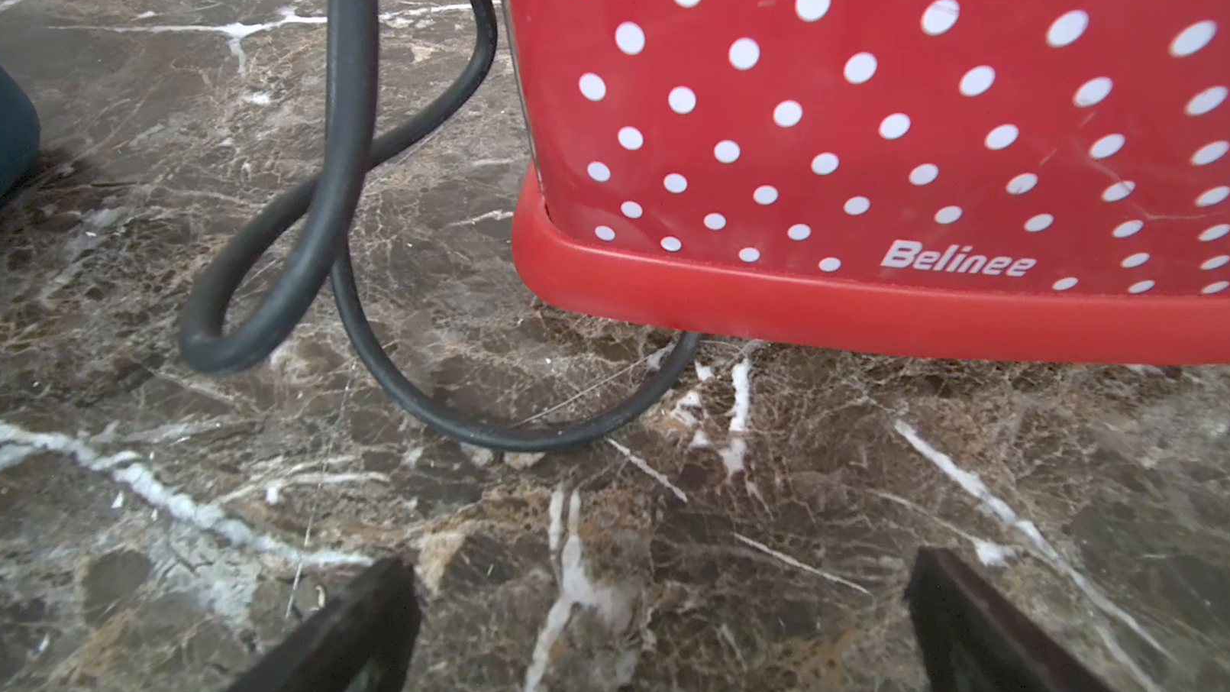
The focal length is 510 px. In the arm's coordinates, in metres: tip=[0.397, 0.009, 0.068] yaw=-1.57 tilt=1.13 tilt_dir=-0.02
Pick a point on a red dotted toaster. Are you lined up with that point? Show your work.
Red dotted toaster: pixel (924, 70)
Where the gripper would land if lowered vertically: (657, 626)
Offset right in the picture ≈ 0.050 m
Offset up in the picture ≈ 0.079 m
Picture right, in the arm's axes = (cos(yaw), sin(yaw)) = (cos(-1.57), sin(-1.57)) = (0.001, -1.000)
Picture up, in the arm's axes = (-sin(yaw), cos(yaw)) = (1.000, 0.001)
Move = offset right × picture right + offset up × picture up = 0.050 × (0.001, -1.000) + 0.079 × (1.000, 0.001) = (0.079, -0.050) m
Target = tip + move = (0.397, 0.009) + (0.079, -0.050) = (0.476, -0.041) m
Length of the move = √(0.079² + (-0.050)²) = 0.093 m
Lined up (within 0.02 m)? 0.093 ≥ 0.02, so no
